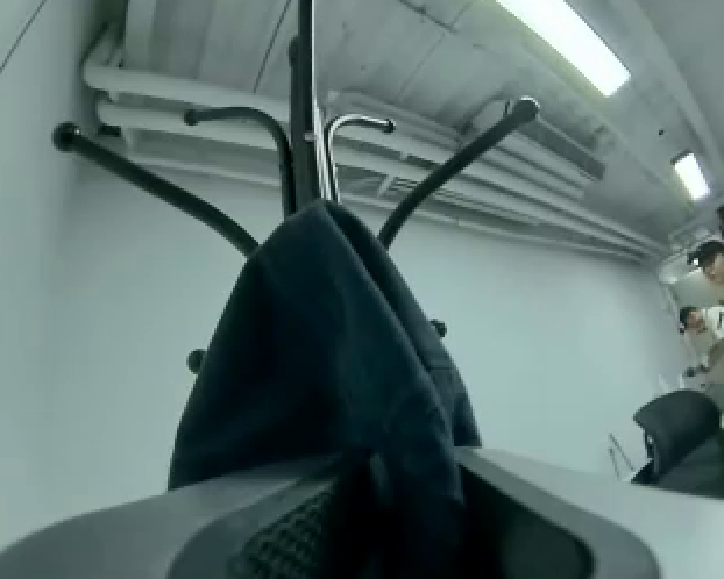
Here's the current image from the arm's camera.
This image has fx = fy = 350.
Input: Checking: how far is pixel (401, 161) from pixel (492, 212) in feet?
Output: I'd say 3.5 feet.
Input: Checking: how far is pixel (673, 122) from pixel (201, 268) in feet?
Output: I'd say 11.4 feet.
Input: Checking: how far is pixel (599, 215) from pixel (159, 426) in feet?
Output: I'd say 12.2 feet.
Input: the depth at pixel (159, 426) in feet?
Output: Maybe 3.7 feet.
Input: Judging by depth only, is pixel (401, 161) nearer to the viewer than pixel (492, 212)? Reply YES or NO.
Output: YES
